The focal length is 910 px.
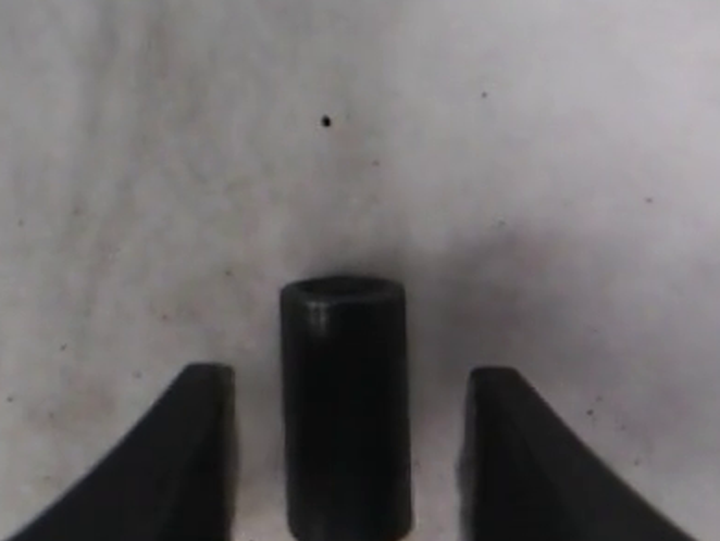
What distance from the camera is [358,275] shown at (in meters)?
0.138

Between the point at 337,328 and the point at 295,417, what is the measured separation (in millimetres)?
15

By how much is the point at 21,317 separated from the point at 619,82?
9.5 cm

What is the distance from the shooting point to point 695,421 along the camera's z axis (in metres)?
0.144

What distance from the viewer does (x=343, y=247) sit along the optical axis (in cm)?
13.7

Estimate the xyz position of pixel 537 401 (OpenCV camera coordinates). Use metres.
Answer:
(0.020, 0.015, 0.106)

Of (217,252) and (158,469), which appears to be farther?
(217,252)

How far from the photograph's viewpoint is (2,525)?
14.2 centimetres

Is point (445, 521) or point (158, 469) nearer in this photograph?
point (158, 469)

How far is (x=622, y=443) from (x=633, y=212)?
0.116ft

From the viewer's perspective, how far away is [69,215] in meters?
0.134

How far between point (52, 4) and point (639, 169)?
89mm

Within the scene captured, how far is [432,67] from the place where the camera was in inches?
5.21

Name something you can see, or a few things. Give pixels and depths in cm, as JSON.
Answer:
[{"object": "black sleeve", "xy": [345, 410], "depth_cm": 12.6}]

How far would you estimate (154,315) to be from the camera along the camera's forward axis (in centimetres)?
13.7

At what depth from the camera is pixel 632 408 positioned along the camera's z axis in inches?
5.65

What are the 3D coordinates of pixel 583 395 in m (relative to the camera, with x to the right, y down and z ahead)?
(0.034, 0.019, 0.143)

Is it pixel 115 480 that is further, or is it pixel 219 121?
pixel 219 121
